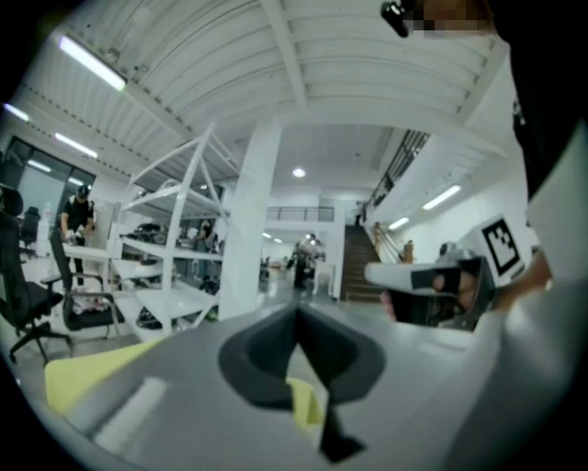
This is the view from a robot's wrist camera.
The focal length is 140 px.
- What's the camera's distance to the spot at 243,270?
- 1.02 m
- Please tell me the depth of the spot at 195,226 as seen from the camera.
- 5.42 m
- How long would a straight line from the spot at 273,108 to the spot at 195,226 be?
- 5.97 m
